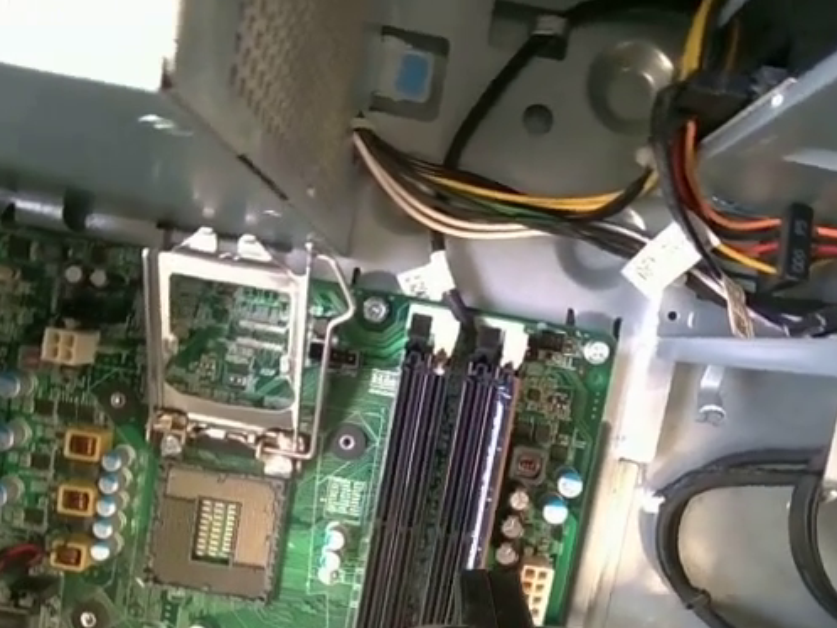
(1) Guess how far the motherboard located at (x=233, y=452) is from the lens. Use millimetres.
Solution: 216 mm
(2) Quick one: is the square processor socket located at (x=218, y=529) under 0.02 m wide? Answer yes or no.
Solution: No
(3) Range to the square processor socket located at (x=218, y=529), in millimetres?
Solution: 219 mm
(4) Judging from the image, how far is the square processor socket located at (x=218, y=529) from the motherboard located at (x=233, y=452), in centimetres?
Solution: 2.7 cm
